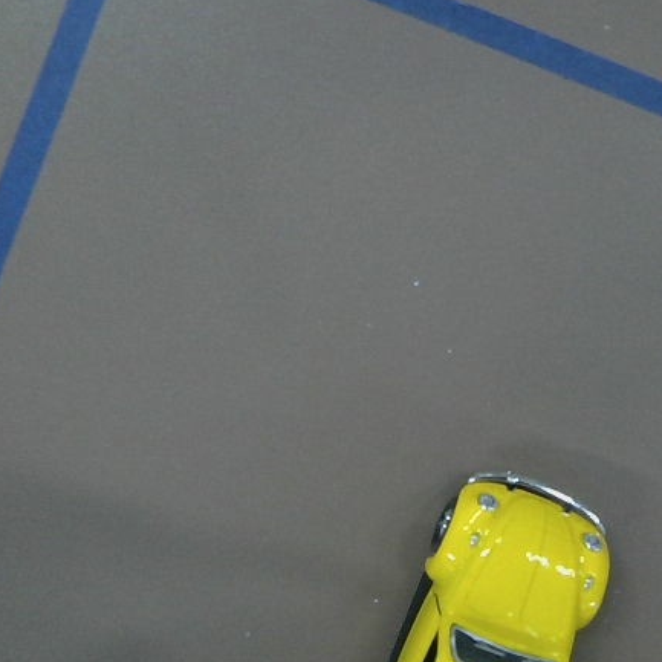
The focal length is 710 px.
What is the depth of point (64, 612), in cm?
20.9
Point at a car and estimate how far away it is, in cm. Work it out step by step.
Pixel: (514, 578)
Edge pixels: (425, 567), (587, 623)
Apparent size = √((587 - 425)² + (623 - 567)²) = 171 px
Real size ≈ 4.6 cm
Distance = focal length · real size / apparent size = 710 · 4.6 / 171 = 19.1 cm
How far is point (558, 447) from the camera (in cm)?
21.6
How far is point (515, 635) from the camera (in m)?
0.179
